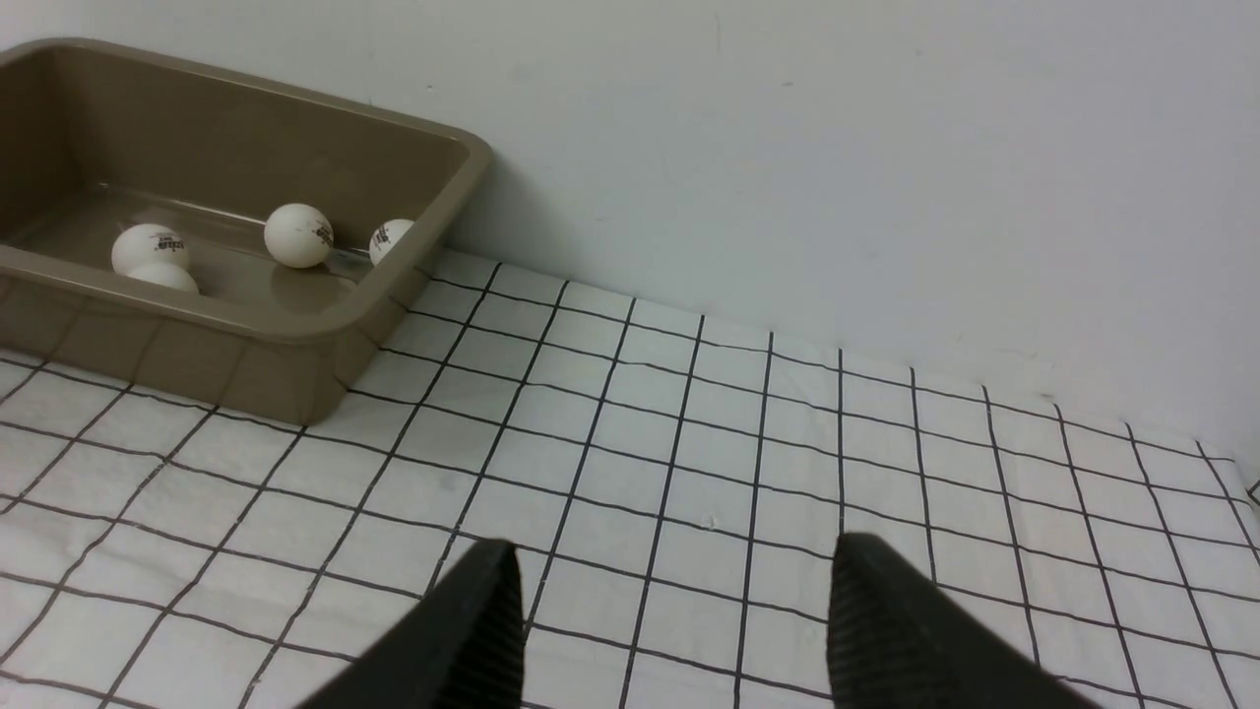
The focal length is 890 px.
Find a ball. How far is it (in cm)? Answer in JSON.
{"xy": [299, 229], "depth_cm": 54.1}
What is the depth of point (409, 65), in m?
0.538
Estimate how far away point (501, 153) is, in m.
0.562
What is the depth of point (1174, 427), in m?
0.587
